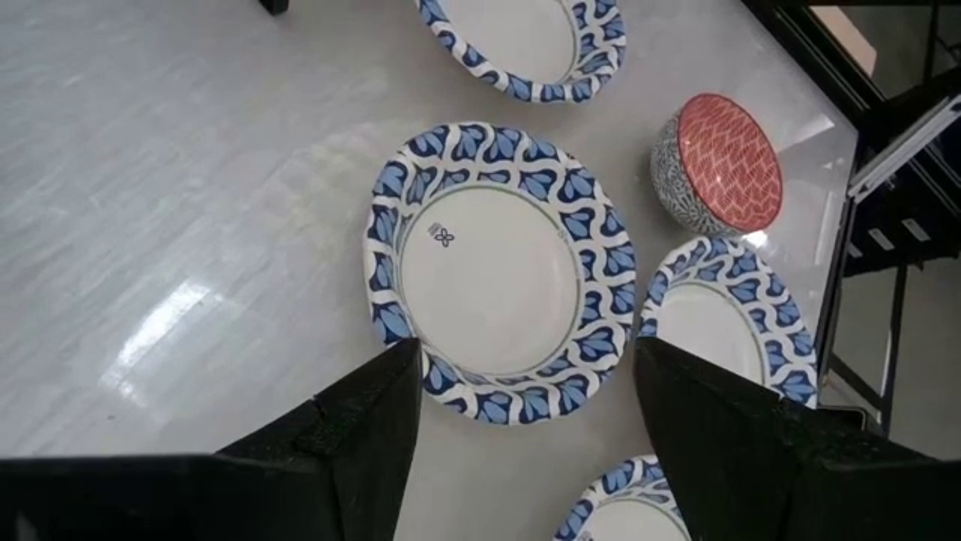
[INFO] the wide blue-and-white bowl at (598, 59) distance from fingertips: 13.5 inches
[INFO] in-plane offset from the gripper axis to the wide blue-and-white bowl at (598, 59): right 3.1 inches and up 3.4 inches
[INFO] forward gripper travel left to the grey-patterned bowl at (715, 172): 11.4 inches
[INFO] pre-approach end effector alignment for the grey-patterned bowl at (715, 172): right 6.7 inches and up 0.1 inches
